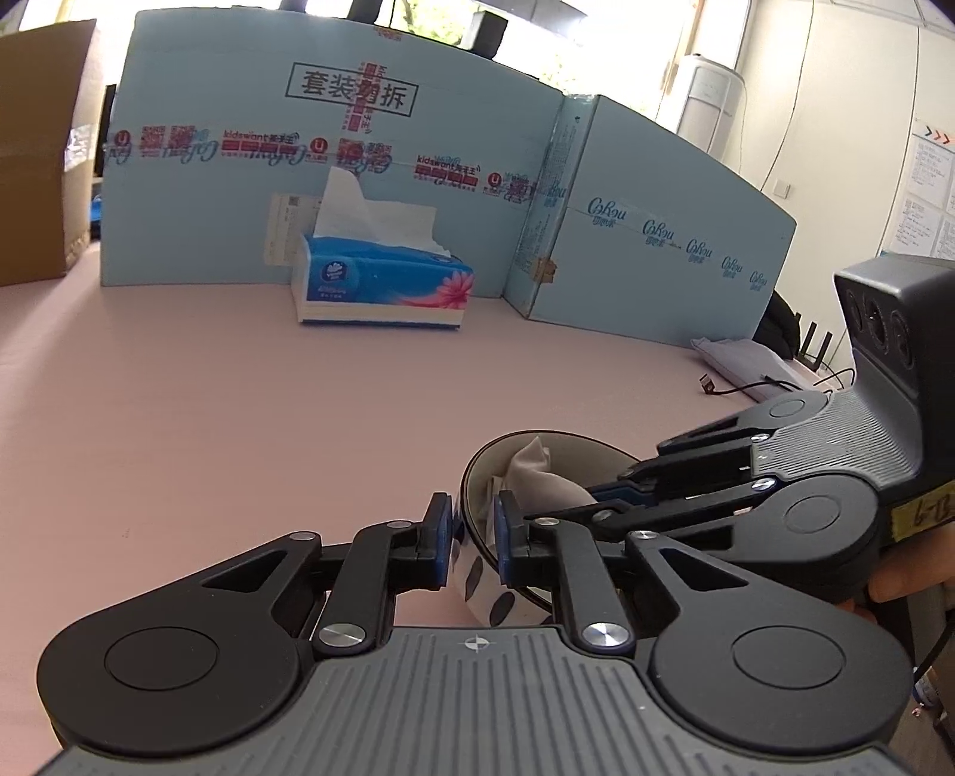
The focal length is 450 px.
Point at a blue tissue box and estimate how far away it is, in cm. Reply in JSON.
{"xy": [343, 281], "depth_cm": 34.1}
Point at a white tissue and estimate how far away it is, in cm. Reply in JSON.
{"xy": [350, 216], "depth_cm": 36.4}
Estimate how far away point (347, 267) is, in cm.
33.7
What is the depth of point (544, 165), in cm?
46.6
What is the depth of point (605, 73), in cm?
260.7
